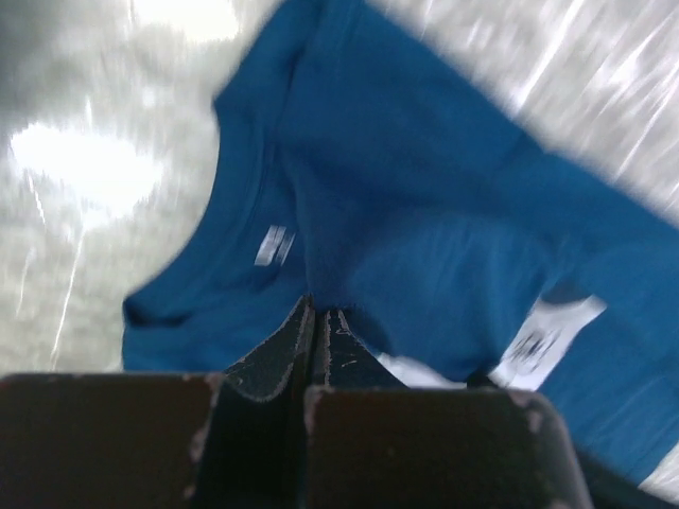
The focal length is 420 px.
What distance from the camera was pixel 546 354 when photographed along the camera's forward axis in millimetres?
372

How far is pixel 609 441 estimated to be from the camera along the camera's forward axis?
466 millimetres

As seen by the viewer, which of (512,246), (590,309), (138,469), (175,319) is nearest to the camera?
(138,469)

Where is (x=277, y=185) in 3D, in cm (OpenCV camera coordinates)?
(-3.6, -4.2, 24.4)

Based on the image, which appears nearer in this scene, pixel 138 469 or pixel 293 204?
pixel 138 469

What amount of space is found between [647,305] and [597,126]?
19.5 cm

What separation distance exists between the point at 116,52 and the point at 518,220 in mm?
265

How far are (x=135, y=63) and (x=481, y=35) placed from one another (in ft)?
0.625

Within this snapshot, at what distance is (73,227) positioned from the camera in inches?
8.92

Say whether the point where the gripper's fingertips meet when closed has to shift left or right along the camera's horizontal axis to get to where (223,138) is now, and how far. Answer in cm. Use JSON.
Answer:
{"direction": "left", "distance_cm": 5.7}

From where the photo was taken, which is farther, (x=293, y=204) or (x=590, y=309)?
(x=590, y=309)

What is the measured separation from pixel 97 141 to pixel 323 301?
0.159 m

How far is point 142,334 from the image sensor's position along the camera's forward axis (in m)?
0.258

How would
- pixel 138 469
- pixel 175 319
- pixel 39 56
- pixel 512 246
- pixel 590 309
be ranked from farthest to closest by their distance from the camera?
pixel 590 309
pixel 512 246
pixel 175 319
pixel 39 56
pixel 138 469

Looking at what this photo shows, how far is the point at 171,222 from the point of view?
0.239 m

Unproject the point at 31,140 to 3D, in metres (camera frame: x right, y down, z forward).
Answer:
(-0.153, -0.058, 0.205)

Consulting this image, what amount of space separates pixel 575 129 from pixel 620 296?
169 millimetres

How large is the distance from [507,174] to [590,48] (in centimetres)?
9.2

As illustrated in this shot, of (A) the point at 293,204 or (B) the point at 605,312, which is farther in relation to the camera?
(B) the point at 605,312

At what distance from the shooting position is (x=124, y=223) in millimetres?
233

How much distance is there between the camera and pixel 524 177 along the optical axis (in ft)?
0.927

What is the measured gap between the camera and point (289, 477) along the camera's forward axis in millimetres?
65

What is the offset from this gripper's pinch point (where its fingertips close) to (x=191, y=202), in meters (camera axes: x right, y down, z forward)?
(-0.078, -0.049, 0.088)

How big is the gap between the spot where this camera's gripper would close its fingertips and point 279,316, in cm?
13.3

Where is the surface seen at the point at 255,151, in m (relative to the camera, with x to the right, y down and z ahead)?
(-0.047, -0.060, 0.233)

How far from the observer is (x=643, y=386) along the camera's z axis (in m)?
0.437

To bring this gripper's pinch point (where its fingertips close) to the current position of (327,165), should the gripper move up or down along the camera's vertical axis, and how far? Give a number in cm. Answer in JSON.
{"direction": "up", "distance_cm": 7.2}
